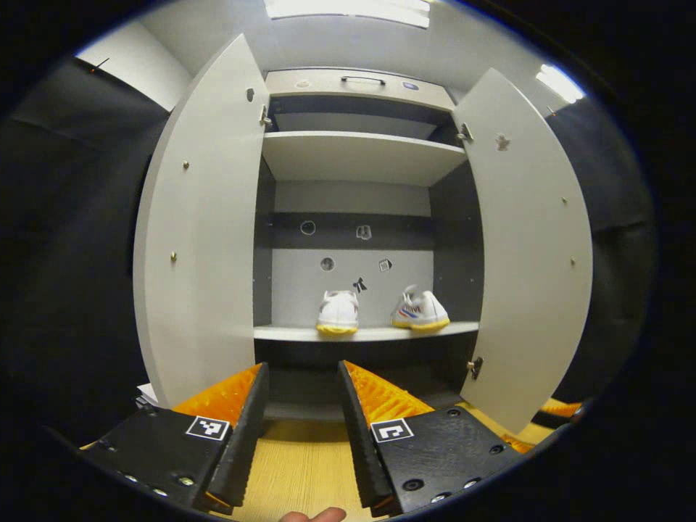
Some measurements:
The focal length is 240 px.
The spot at (182, 349) — depth? Give it in cm. Digits only.

16.4

I'd like the distance from the camera to the spot at (126, 178). Give it in cm. Digits only.

48.1

How far back from the lens is the spot at (272, 214)? Give it in cm. Digits only.

61.6

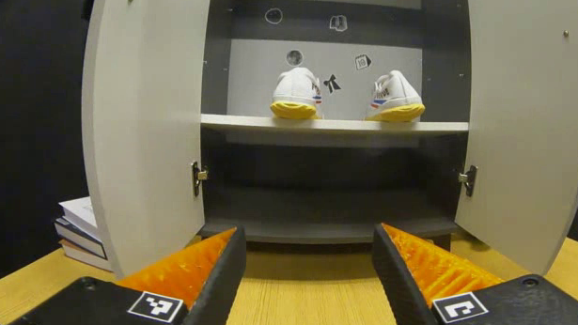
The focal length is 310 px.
The spot at (281, 145) — depth? Give it in cm. Digits only.

71.2

I'd like the distance from the camera to the spot at (187, 4). Give it in cm. Digits only.

34.6

How far back from the lens is the spot at (90, 239)? Give it in cm. Digits only.

49.0

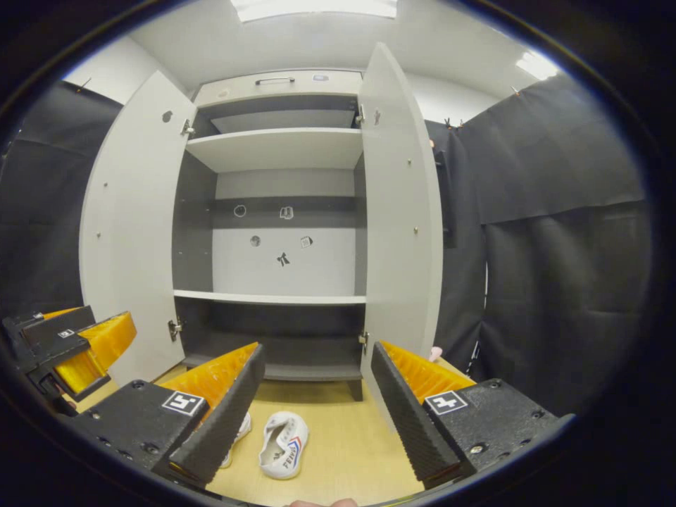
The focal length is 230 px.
The spot at (179, 277) — depth? Give it in cm. Digits only.

46.4

I'd like the distance from the camera to the spot at (243, 213). Give it in cm. Digits only.

70.4

How far back from the lens is the spot at (453, 289)? Give it in cm. Digits only.

100.8

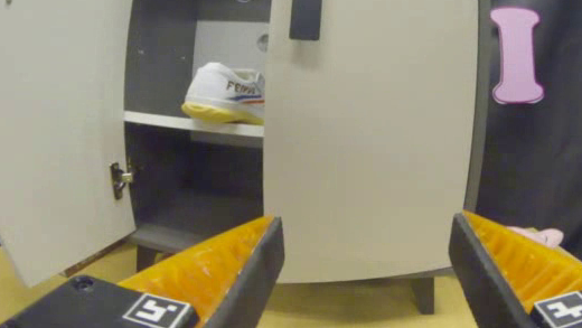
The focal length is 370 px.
The spot at (140, 233) — depth? Give it in cm. Digits only.

51.3

I'd like the distance from the camera to the spot at (369, 191). Give it in cm. Digits only.

40.7

How far back from the lens is the spot at (318, 140)? Give it in cm. Digits only.

39.3

